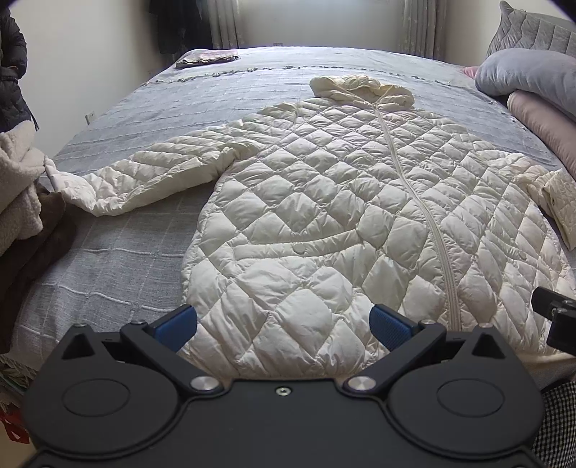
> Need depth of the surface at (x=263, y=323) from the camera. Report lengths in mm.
182 millimetres
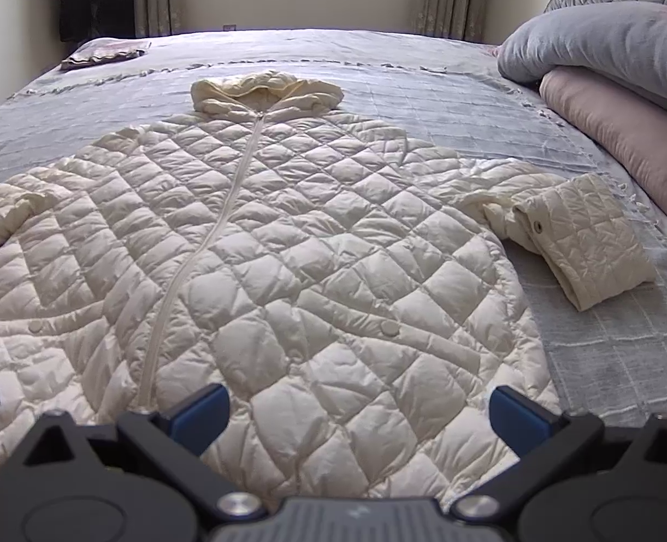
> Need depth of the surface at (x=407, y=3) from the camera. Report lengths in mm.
2133 millimetres
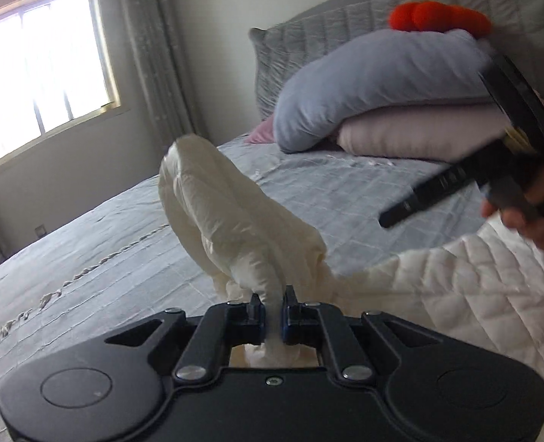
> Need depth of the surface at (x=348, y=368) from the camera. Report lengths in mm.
60 millimetres
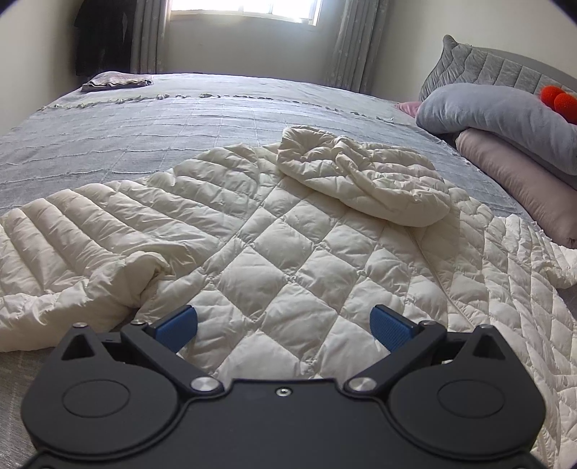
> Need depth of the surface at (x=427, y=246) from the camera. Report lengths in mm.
261 millimetres
